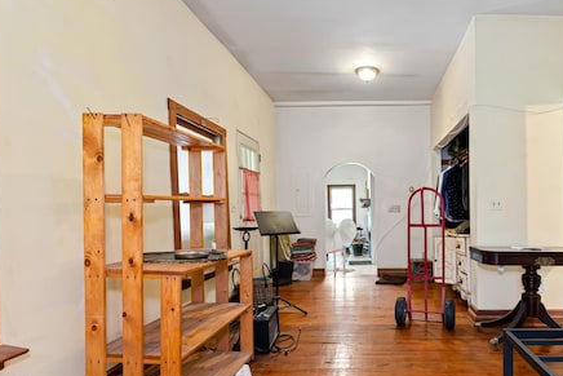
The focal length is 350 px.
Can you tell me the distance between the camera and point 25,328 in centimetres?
183

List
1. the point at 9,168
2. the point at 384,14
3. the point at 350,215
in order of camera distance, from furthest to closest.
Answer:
the point at 350,215 → the point at 384,14 → the point at 9,168

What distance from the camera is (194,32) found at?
144 inches

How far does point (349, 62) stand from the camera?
15.4ft

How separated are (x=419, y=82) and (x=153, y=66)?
157 inches

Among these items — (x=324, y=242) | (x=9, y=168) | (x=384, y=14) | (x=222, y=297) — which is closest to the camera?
(x=9, y=168)

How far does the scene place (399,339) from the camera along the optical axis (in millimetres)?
3075

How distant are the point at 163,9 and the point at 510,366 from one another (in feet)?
11.7

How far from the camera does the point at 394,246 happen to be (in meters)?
6.21

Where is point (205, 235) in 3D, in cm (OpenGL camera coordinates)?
(-78, -53, -400)

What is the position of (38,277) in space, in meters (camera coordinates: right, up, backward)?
(-1.17, -0.44, -1.91)

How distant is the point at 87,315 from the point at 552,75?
4333 mm

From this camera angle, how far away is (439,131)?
5.37 meters

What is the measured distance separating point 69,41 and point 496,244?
12.3ft

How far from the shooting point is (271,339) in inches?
118

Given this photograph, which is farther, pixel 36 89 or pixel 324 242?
pixel 324 242

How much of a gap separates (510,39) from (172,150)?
3443 millimetres

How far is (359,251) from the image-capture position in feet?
31.3

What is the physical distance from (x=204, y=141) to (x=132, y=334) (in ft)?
4.22

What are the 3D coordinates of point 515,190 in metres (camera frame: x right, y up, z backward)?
(2.39, -0.03, -3.29)

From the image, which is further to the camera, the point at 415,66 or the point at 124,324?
the point at 415,66

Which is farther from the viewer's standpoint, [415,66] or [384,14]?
[415,66]

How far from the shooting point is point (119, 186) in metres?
2.45
